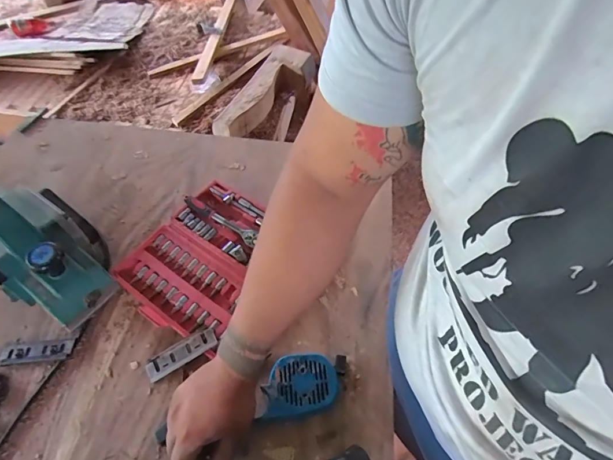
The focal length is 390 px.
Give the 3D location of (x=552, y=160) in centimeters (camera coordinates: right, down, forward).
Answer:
(11.2, -3.2, 18.6)

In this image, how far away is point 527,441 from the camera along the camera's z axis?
26.9cm

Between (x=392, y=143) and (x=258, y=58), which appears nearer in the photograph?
(x=392, y=143)

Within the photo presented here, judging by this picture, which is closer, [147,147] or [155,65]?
[147,147]

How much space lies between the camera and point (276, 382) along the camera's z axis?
515mm

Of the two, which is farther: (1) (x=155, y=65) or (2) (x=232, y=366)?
(1) (x=155, y=65)

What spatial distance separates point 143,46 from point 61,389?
208.7 cm

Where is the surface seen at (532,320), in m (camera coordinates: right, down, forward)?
(0.122, 0.049, 0.219)

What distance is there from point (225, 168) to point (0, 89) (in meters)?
1.626

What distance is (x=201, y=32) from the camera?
7.345ft

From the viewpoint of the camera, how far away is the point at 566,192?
0.613 ft

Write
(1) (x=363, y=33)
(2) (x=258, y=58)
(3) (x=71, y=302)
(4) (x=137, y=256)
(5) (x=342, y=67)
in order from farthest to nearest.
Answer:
(2) (x=258, y=58)
(4) (x=137, y=256)
(3) (x=71, y=302)
(5) (x=342, y=67)
(1) (x=363, y=33)

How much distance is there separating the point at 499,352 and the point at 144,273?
1.774ft

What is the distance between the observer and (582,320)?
19.8cm

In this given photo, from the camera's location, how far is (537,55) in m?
0.174

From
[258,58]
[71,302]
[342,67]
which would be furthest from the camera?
[258,58]

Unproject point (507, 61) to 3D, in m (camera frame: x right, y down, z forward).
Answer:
(0.090, -0.076, 0.184)

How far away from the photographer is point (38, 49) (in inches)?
74.57

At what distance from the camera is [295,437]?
504 mm

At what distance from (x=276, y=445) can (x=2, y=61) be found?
7.332 feet

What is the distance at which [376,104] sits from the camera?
286mm

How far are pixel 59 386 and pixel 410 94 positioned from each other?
23.38 inches

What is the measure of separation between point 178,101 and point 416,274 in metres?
1.508
